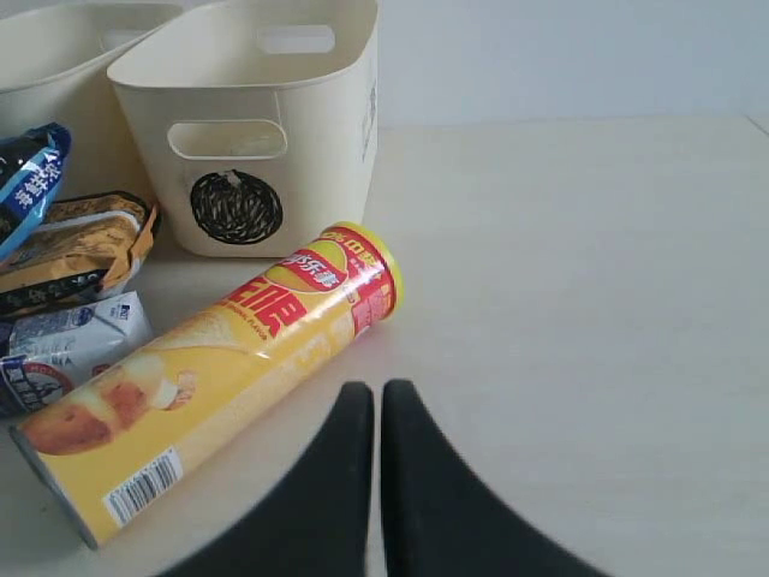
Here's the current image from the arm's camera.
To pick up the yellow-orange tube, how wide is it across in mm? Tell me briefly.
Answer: Something like 61 mm.
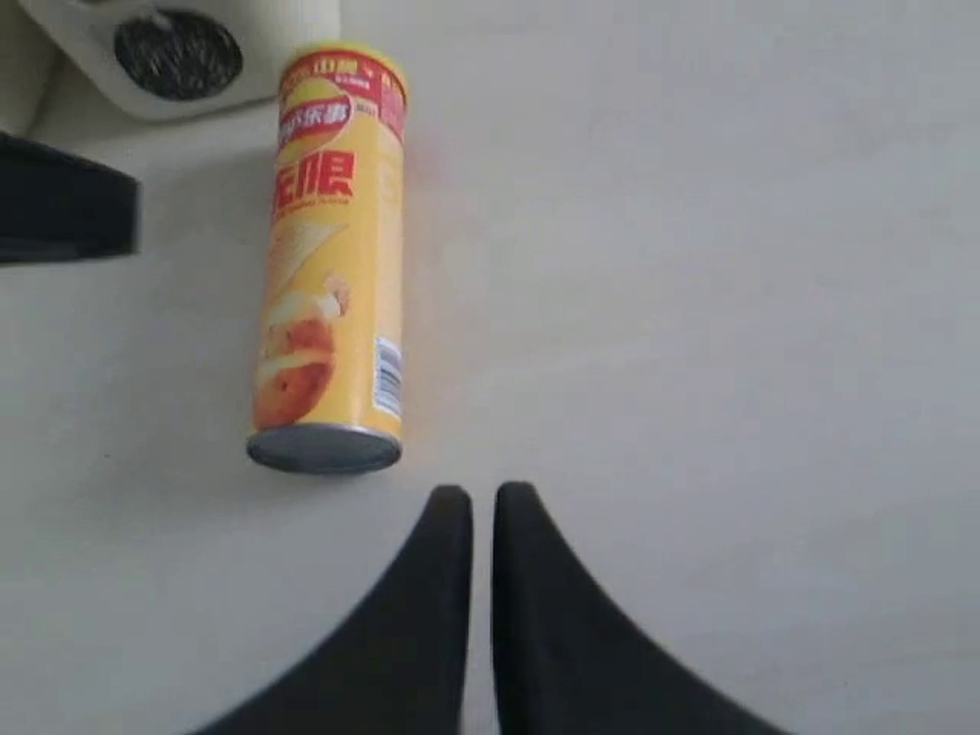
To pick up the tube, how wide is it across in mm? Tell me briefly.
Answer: Something like 61 mm.
